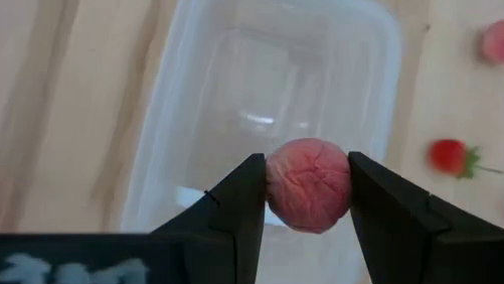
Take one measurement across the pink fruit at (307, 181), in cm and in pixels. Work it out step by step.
Actual size ≈ 2.7 cm
Edge pixels: (307, 232), (308, 138)
Size in the image = √((308 − 307)² + (232 − 138)²) = 94 px
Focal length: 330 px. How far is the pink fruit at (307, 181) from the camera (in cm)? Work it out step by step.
Distance from the camera = focal length × actual size ÷ size in the image = 330 × 2.7 ÷ 94 = 9.5 cm
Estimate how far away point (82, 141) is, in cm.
19.6
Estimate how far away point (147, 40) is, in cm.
20.5
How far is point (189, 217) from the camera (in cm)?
6.4
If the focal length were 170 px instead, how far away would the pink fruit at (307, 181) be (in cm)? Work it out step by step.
Distance from the camera = focal length × actual size ÷ size in the image = 170 × 2.7 ÷ 94 = 4.9 cm
